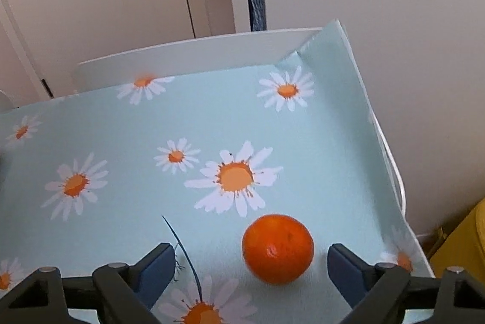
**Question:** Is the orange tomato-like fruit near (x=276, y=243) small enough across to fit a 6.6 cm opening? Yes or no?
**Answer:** Yes.

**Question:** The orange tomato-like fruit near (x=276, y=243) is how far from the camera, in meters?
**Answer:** Looks like 0.160 m.

